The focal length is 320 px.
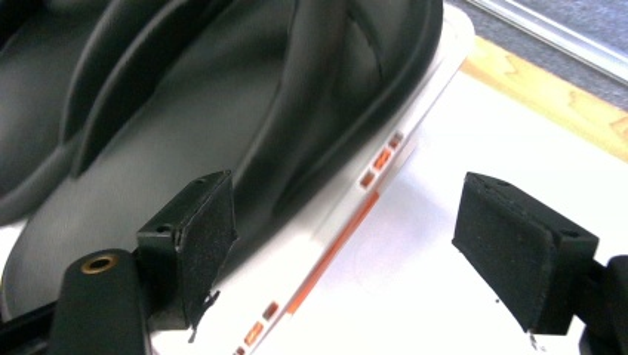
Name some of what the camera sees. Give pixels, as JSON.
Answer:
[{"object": "slipper", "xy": [222, 111]}]

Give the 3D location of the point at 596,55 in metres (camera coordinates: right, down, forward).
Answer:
(0.837, -0.361, 0.948)

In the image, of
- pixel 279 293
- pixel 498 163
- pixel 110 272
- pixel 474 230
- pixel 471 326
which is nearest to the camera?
pixel 110 272

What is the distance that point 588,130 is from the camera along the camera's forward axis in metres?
0.347

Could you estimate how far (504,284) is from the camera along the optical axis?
0.082 metres

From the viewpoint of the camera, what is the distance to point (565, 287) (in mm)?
68

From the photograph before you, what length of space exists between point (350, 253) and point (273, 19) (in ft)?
0.735

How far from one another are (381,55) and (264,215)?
0.105 m

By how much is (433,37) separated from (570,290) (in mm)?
140

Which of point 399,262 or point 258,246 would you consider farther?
point 399,262

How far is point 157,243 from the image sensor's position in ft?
0.223

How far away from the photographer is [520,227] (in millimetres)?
74

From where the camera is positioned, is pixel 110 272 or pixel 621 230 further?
pixel 621 230

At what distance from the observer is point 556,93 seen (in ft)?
1.183

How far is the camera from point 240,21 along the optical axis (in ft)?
0.773

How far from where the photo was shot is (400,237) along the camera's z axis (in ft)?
1.071

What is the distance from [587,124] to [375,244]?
0.880 feet

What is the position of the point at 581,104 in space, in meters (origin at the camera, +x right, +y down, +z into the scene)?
(0.298, -0.081, 0.355)
